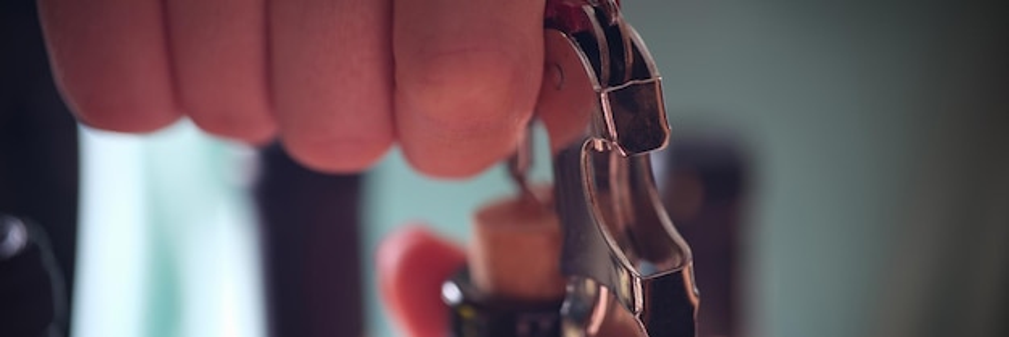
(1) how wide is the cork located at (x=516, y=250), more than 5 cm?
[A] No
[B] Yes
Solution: [A] No
